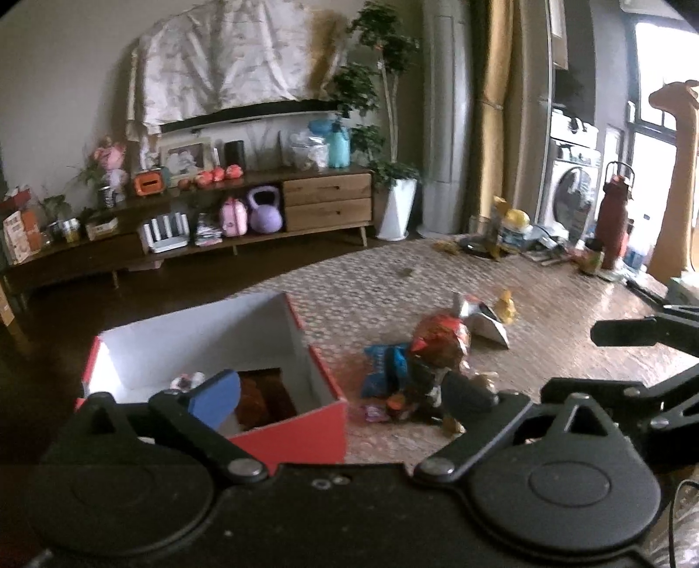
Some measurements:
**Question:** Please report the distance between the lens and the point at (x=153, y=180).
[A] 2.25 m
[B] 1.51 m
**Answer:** B

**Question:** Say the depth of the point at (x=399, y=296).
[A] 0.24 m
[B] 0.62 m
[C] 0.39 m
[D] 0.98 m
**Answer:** B

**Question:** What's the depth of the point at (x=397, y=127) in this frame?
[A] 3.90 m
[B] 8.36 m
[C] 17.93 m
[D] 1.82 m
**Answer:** D

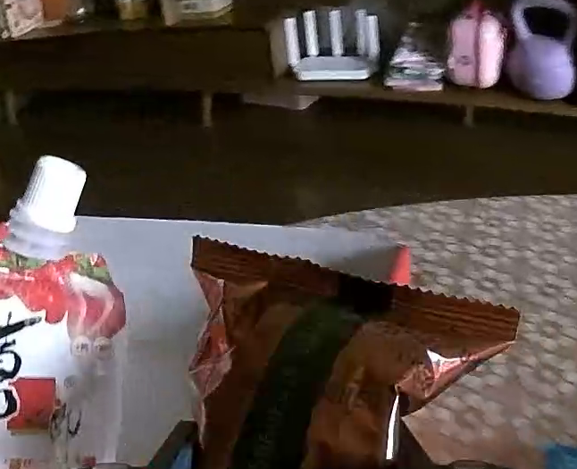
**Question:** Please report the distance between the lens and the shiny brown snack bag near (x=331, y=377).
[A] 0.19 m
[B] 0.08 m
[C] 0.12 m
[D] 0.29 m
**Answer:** C

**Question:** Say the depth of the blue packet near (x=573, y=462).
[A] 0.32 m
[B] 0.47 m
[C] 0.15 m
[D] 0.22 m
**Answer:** A

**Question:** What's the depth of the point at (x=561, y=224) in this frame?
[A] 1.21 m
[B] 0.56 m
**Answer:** B

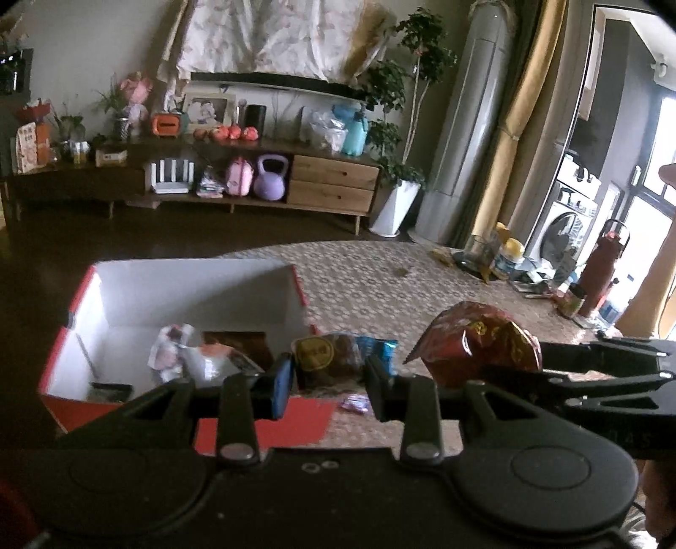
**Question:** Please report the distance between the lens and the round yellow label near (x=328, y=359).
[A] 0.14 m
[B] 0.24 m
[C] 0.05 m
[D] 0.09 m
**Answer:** A

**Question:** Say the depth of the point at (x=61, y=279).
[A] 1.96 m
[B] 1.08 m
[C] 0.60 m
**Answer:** B

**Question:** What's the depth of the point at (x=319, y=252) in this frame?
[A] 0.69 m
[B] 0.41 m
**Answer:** A

